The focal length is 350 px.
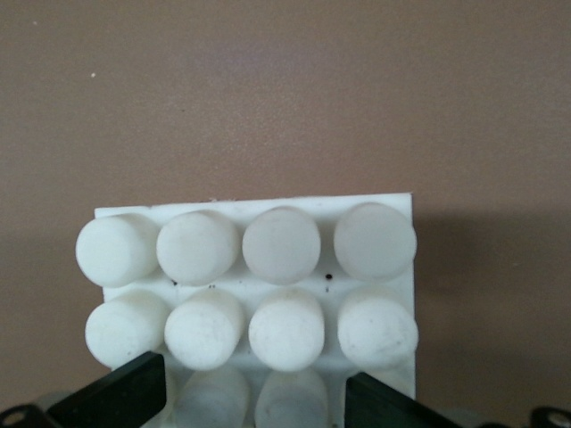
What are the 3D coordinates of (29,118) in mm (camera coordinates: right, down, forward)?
(-112, -42, 149)

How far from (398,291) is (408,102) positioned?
0.070m

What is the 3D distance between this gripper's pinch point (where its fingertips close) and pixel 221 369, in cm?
3.3

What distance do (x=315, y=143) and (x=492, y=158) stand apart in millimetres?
67

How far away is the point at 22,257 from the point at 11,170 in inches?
1.54

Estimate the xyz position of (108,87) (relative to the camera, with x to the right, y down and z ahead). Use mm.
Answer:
(-75, -53, 143)

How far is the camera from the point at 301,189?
138 millimetres

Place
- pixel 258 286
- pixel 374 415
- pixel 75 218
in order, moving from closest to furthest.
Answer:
pixel 374 415, pixel 258 286, pixel 75 218

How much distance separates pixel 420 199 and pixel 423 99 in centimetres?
3.8

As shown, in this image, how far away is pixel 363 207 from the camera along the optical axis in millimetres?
110

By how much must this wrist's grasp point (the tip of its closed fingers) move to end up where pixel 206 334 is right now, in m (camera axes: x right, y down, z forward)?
(-0.018, -0.018, -0.043)

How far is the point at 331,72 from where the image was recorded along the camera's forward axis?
0.133 meters

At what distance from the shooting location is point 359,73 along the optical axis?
0.432 ft

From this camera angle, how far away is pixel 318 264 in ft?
0.417

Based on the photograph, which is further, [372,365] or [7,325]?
[7,325]

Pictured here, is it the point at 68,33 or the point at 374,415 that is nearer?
the point at 374,415

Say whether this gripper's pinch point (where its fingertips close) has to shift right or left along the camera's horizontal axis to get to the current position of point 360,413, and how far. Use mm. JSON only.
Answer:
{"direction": "right", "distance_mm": 33}

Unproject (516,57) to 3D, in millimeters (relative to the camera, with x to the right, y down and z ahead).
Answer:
(83, -58, 125)

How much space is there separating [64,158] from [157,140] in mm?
43

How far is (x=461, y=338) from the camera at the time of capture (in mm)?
136

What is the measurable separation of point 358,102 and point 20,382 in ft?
0.645

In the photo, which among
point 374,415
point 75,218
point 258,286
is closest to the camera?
point 374,415

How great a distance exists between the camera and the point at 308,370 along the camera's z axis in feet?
0.427

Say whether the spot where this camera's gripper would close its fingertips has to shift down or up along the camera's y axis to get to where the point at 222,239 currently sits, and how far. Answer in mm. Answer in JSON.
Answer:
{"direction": "up", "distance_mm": 51}

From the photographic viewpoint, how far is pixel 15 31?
0.478 feet

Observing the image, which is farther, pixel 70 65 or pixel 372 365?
pixel 70 65

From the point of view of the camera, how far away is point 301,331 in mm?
116
